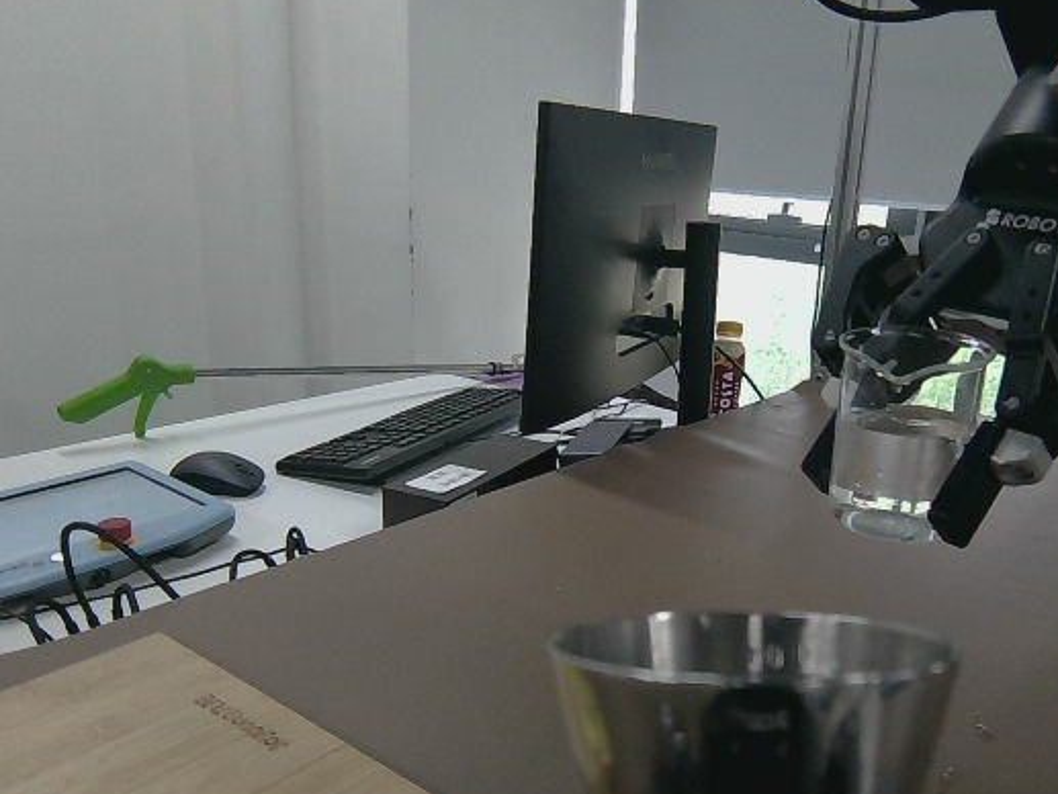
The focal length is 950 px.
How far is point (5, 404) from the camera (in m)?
2.28
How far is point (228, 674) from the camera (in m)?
0.53
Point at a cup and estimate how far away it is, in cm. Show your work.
Pixel: (752, 750)
Edges: (586, 783), (919, 783)
Size in the image = 919 − 586 = 333 px
Actual size ≈ 5.9 cm
Distance from the camera = focal length × actual size / size in the image = 950 × 5.9 / 333 = 16.8 cm
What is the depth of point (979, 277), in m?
0.34
